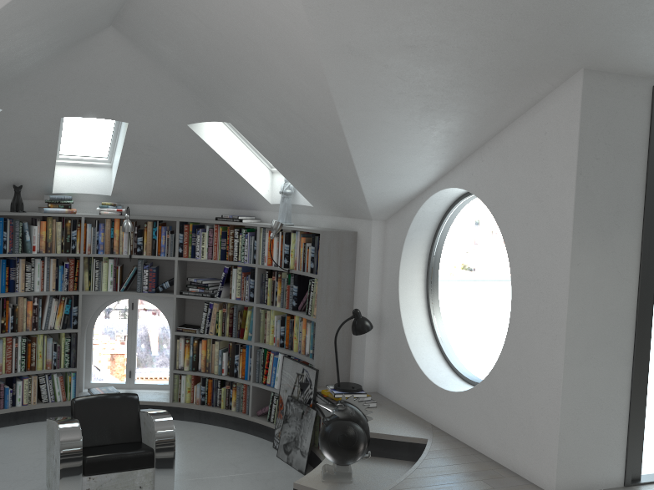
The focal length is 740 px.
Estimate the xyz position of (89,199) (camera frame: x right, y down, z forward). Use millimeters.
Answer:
(-2445, -465, 7558)

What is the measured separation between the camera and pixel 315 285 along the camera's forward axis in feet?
21.3

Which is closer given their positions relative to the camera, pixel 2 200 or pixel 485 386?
pixel 485 386

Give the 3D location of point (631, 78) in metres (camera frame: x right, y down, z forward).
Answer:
(1.76, -0.97, 4.32)

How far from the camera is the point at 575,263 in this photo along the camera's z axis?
4.27m

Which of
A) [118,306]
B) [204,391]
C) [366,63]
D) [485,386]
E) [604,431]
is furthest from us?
[118,306]

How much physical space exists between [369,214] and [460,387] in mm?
1578

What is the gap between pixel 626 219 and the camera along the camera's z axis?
173 inches

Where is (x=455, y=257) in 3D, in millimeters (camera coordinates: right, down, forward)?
(5599, 542, 32454)

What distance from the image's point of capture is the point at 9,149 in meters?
6.43

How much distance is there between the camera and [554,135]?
14.4 feet

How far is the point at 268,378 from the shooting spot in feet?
23.2

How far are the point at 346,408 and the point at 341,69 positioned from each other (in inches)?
85.5

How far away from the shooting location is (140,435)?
574 cm

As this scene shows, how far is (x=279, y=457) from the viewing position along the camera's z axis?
662 centimetres

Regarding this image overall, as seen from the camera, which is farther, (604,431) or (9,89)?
(9,89)

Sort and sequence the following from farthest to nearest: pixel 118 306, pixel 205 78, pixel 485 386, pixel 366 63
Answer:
pixel 118 306 > pixel 205 78 > pixel 485 386 > pixel 366 63

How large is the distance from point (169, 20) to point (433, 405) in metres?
3.30

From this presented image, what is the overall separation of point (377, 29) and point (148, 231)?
446cm

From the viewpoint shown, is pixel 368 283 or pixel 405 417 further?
pixel 368 283

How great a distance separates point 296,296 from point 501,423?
2544 mm

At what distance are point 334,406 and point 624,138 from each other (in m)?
2.41

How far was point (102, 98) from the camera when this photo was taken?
6198 millimetres
